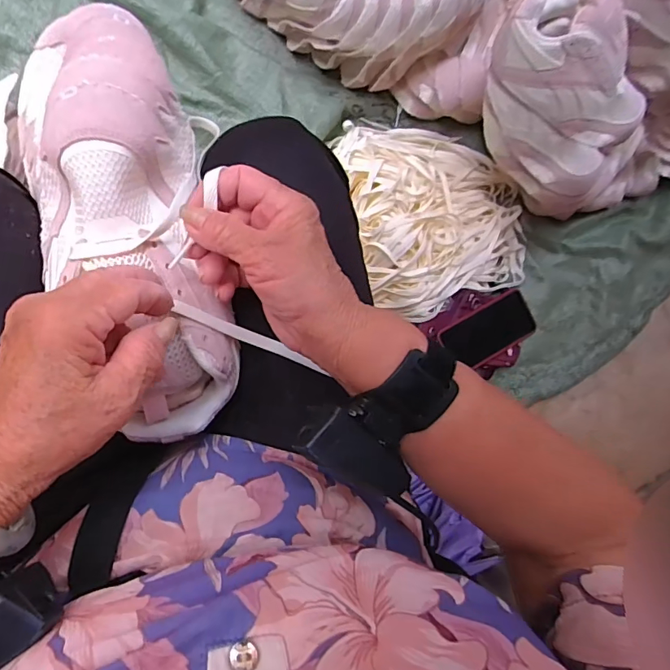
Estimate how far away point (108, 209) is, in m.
0.263
